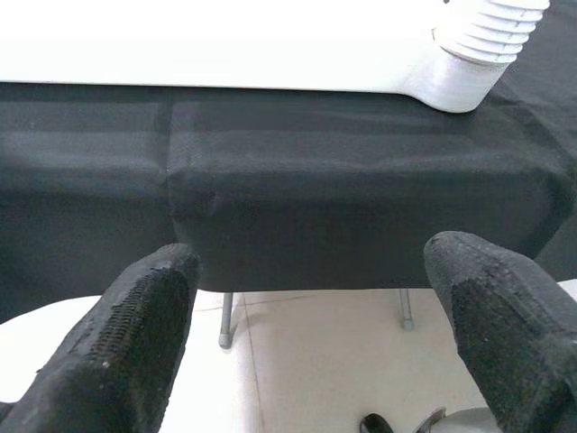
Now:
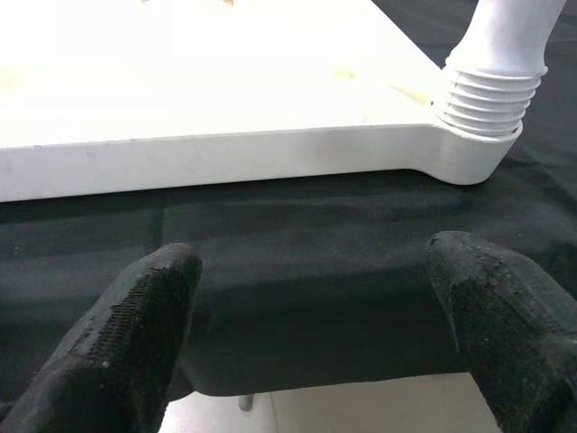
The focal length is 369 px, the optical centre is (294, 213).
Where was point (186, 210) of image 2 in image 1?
[192, 107]
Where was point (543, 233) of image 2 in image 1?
[517, 158]
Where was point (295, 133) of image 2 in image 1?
[301, 42]
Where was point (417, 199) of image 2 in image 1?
[408, 119]
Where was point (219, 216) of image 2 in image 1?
[223, 115]
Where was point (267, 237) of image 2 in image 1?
[267, 137]
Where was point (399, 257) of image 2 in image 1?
[387, 166]
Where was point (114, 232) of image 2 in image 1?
[123, 118]
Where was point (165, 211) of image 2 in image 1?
[172, 105]
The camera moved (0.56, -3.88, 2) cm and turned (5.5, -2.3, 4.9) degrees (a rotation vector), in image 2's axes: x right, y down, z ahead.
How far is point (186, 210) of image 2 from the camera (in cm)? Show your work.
Same point in image 1: (192, 107)
Lens distortion: small
Without the rotation = (192, 107) rotated by (-5.5, 2.3, -4.9) degrees = (203, 153)
Disparity in y = 153 - 210 = -57 px
Pixels from centre = 153 - 213 = -60 px
Depth = (focal length * move down - pixels from centre * move ahead) / disparity = (369 * (-3.88) - (-60) * 2) / (-57) = (-1431.72 - (-120)) / (-57) = -1311.72 / (-57) = 23.0 cm
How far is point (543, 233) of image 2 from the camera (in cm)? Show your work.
Same point in image 1: (517, 158)
Lens distortion: small
Without the rotation = (517, 158) rotated by (-5.5, 2.3, -4.9) degrees = (531, 173)
Disparity in y = 173 - 233 = -60 px
Pixels from centre = 173 - 213 = -40 px
Depth = (focal length * move down - pixels from centre * move ahead) / disparity = (369 * (-3.88) - (-40) * 2) / (-60) = (-1431.72 - (-80)) / (-60) = -1351.72 / (-60) = 22.5 cm
